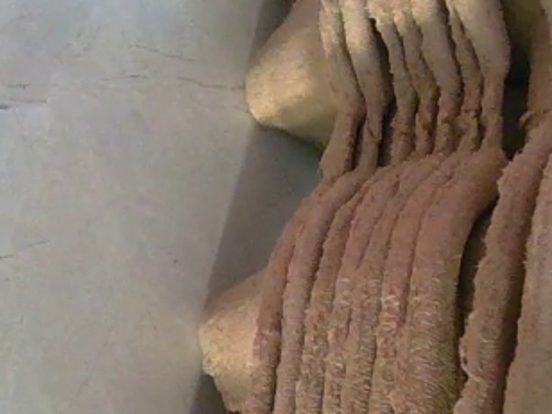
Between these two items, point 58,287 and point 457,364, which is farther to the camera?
point 58,287

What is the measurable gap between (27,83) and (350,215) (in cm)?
6.7

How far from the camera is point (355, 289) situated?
0.338ft

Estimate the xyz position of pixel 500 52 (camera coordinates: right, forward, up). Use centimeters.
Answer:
(3.7, 12.0, 2.5)

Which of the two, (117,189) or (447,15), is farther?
(117,189)

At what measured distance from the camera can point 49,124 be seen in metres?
0.137

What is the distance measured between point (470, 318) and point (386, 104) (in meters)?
0.058

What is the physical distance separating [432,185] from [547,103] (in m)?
0.024

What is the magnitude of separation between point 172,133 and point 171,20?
2.7 cm

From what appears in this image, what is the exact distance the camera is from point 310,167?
20.1cm

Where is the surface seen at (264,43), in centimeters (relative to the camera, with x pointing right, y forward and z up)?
(-0.3, 18.7, 4.1)

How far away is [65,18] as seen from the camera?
0.471ft

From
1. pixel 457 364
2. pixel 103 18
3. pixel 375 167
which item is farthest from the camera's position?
pixel 103 18

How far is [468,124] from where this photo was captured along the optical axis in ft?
0.396

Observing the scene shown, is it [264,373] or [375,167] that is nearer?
[264,373]

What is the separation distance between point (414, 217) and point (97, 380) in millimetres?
73

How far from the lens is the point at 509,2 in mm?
122

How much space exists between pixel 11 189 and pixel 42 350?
0.099 feet

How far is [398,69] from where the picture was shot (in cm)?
13.3

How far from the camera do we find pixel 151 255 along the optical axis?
151mm

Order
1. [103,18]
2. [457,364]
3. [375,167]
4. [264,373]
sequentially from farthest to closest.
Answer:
[103,18] → [375,167] → [264,373] → [457,364]

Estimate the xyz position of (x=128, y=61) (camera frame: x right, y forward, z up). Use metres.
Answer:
(-0.032, 0.155, 0.031)

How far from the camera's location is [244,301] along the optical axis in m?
0.146
